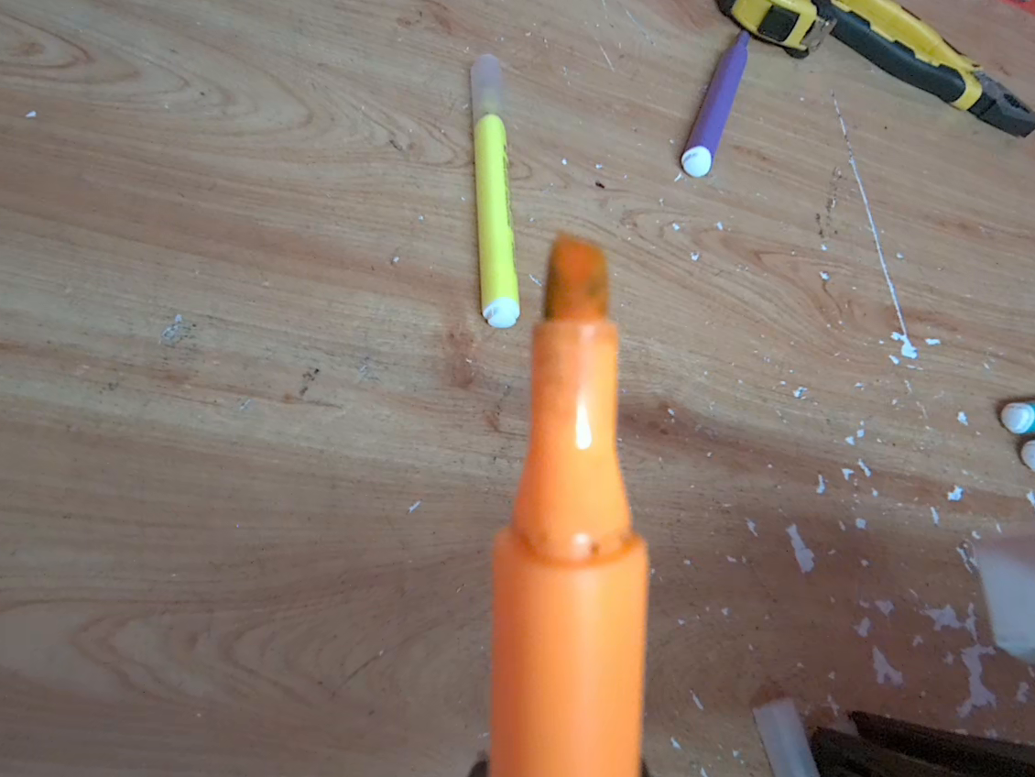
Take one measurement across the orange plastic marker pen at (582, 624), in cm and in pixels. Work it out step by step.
Actual span ≈ 1.4 cm
Edge pixels: (494, 623), (645, 626)
Apparent span = √((645 − 494)² + (626 − 623)²) = 151 px
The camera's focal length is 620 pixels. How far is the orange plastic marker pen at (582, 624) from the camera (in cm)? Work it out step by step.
Depth = focal length × actual span / apparent span = 620 × 1.4 / 151 = 5.7 cm
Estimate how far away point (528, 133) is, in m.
0.308
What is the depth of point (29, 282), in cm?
21.4
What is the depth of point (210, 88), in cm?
26.2
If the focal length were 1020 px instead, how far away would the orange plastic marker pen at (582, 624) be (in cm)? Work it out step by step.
Depth = focal length × actual span / apparent span = 1020 × 1.4 / 151 = 9.5 cm
